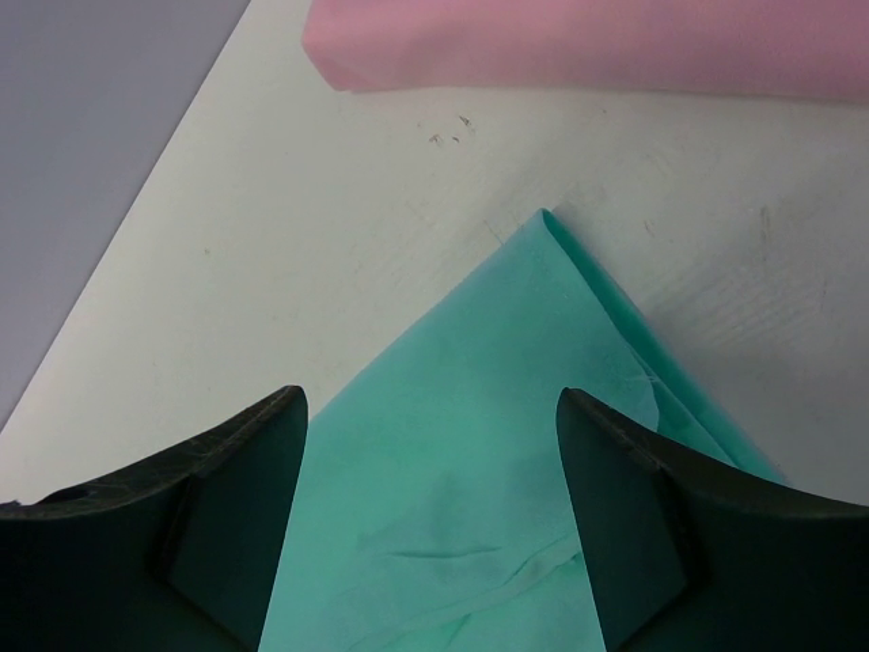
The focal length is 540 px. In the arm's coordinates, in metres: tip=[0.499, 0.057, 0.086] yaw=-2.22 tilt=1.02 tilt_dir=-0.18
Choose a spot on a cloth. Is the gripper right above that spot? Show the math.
Cloth: at (804, 48)
Going straight down, the gripper lands at: (535, 371)
Offset right in the image ≈ 0.087 m
Offset up in the image ≈ 0.092 m
Image right, in the arm's axes = (cos(yaw), sin(yaw)) = (cos(-2.22), sin(-2.22)) = (-0.605, -0.797)
Image up, in the arm's axes = (-sin(yaw), cos(yaw)) = (0.797, -0.605)
Move = offset right * image right + offset up * image up = 0.087 * (-0.605, -0.797) + 0.092 * (0.797, -0.605) = (0.021, -0.125) m
Goal = tip + move = (0.499, 0.057) + (0.021, -0.125) = (0.520, -0.068) m
Distance to move = sqrt(0.021^2 + (-0.125)^2) = 0.127 m
Lined up (within 0.02 m)? 0.127 >= 0.02, so no
